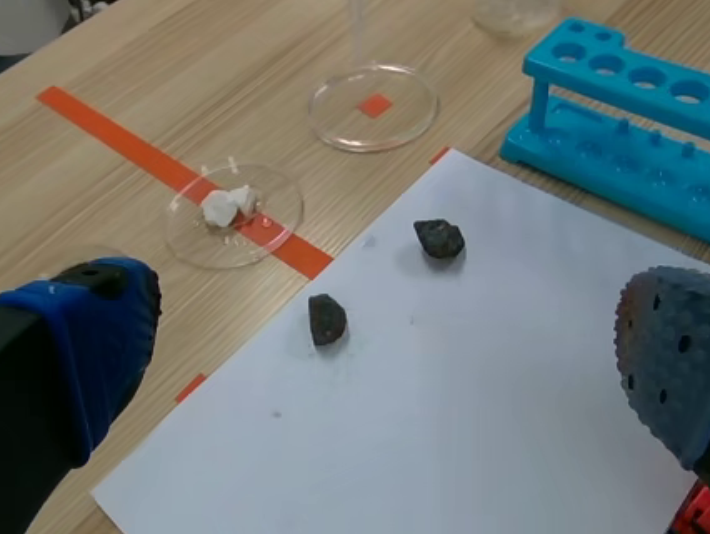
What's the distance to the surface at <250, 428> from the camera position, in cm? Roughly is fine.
approximately 32 cm
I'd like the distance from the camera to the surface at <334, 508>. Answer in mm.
approximately 294 mm
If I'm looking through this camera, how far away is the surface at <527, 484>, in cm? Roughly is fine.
approximately 29 cm
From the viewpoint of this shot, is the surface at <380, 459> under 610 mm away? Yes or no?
yes
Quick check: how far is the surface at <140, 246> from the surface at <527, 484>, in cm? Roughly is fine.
approximately 27 cm
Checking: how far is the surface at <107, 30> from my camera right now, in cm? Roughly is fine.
approximately 59 cm
